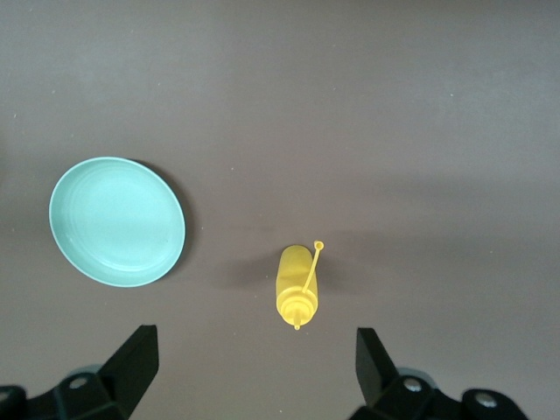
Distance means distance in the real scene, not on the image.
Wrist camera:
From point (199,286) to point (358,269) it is 10.0 inches.
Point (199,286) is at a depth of 21.3 inches.
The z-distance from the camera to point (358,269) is 20.7 inches.
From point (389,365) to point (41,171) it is 21.9 inches.
